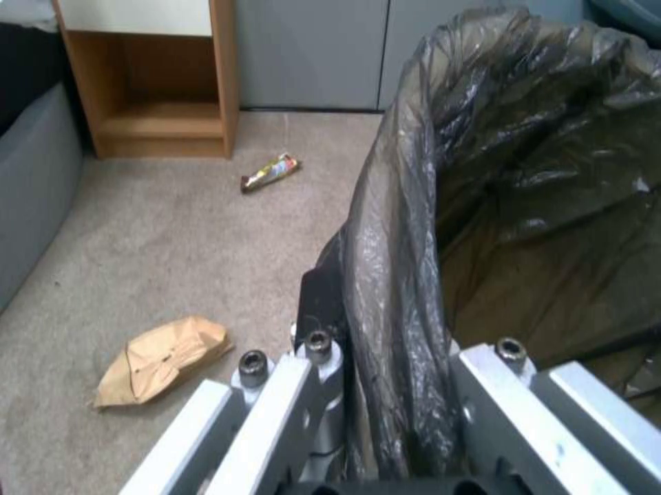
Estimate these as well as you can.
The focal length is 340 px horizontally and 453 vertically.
Can I get the width of the crumpled brown paper bag at pixel [162, 359]? A rough figure will do. Tell me briefly.
The crumpled brown paper bag at pixel [162, 359]: about 9 centimeters.
What's the distance from my viewpoint to the crumpled brown paper bag at pixel [162, 359]? A rough figure will do. Tell me briefly.
Somewhere near 52 centimeters.
